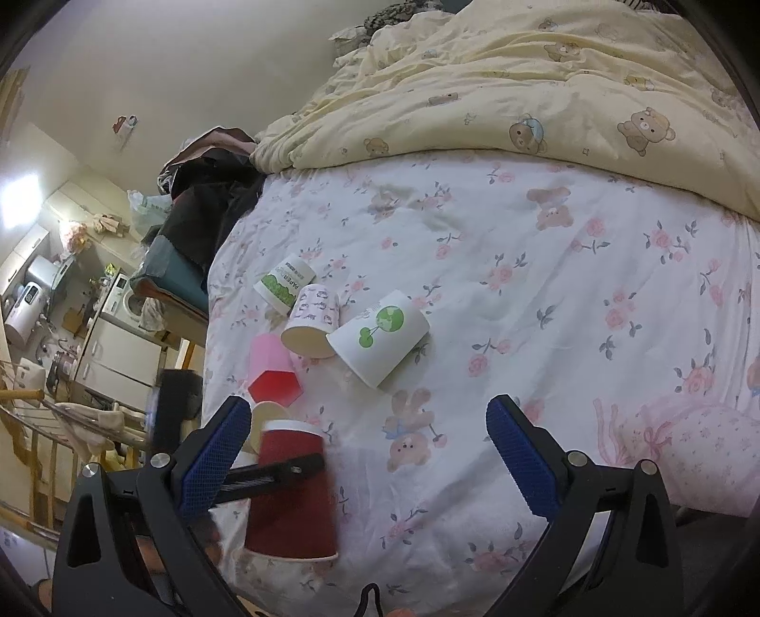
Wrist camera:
Would a finger opening of 4.2 centimetres be too small for the cartoon-print cup at [378, 337]?
A: Yes
B: No
A
Going by the picture alone, is the red cup at [291, 523] up or down from the cartoon-print cup at [378, 337]? Pick one.
A: down
B: up
A
